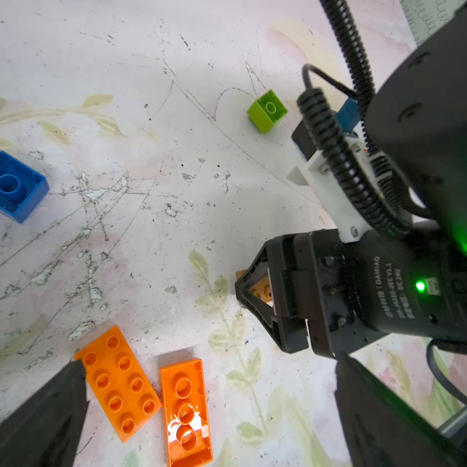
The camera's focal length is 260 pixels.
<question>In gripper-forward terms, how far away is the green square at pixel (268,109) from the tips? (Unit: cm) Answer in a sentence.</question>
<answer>Only counting the approach direction, the green square at pixel (268,109) is forward of the fingertip plane by 25.8 cm.</answer>
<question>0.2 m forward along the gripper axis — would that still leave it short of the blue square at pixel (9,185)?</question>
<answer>no</answer>
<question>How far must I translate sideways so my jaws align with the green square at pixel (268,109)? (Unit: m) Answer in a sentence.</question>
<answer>The off-center distance of the green square at pixel (268,109) from the gripper centerline is 0.063 m to the right.</answer>
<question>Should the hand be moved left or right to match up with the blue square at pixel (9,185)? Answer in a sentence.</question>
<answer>Measured against the claw, the blue square at pixel (9,185) lies left.</answer>
